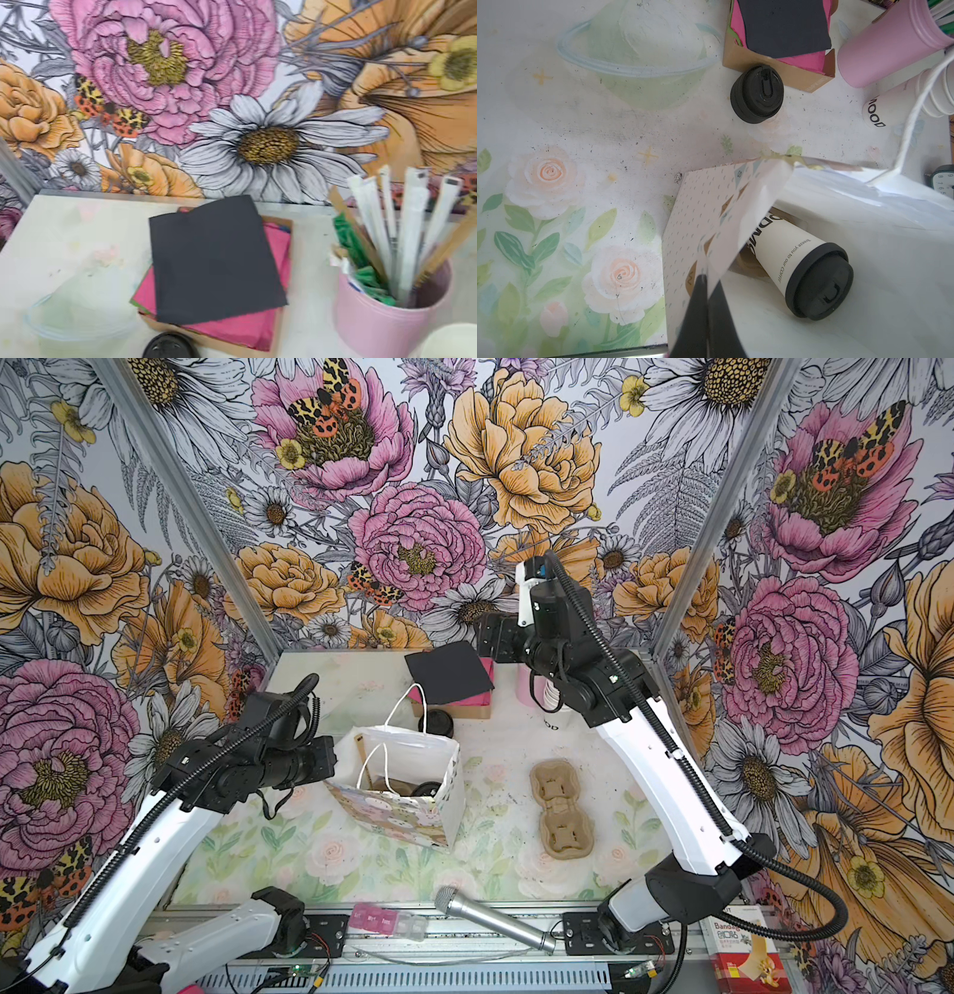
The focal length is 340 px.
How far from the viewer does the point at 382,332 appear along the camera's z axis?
1.434 ft

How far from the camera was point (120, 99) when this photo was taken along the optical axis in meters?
0.58

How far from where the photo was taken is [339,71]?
496mm

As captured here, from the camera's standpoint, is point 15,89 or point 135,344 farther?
point 15,89

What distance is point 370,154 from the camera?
59.0 centimetres

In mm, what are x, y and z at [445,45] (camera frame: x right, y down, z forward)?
(222, -140, 460)

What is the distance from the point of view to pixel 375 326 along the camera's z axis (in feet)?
1.42

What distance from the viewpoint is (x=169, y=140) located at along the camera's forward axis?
63.3 centimetres

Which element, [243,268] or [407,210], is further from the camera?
[243,268]

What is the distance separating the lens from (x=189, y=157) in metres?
0.66

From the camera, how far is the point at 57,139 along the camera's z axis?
67.6 centimetres

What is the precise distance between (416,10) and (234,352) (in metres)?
0.45

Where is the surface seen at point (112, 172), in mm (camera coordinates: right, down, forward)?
(-286, -11, 728)

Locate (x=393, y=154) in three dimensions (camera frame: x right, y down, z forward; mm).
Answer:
(218, -33, 583)

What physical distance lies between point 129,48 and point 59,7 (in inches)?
4.62

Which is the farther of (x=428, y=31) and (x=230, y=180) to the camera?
(x=230, y=180)

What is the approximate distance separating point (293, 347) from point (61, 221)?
1.750 ft

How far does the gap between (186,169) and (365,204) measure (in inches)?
13.72

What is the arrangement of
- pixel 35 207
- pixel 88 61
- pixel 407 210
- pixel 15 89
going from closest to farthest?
pixel 407 210 < pixel 88 61 < pixel 15 89 < pixel 35 207

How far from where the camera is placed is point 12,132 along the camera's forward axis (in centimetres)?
68.0

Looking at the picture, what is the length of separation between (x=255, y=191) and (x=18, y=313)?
1.693ft

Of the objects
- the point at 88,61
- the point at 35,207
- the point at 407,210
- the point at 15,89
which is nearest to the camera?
the point at 407,210

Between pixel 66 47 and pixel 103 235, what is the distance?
0.36m
